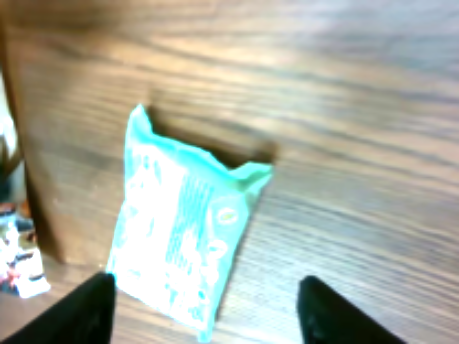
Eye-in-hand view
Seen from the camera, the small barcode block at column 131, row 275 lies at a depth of 20 cm.
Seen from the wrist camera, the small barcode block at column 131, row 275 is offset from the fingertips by 5 cm to the left.
